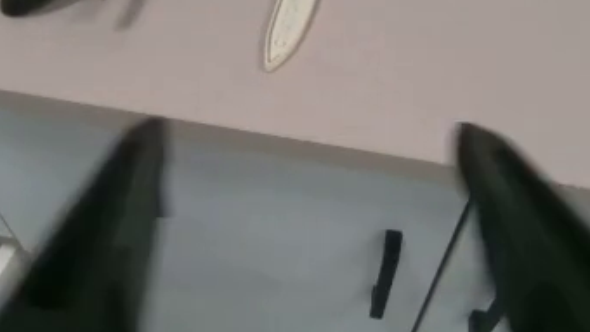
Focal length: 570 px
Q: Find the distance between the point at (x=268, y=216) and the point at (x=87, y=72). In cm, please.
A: roughly 16.8 cm
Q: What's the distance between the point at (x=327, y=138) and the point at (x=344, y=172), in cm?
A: roughly 3.2 cm
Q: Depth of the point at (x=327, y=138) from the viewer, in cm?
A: roughly 36.3 cm
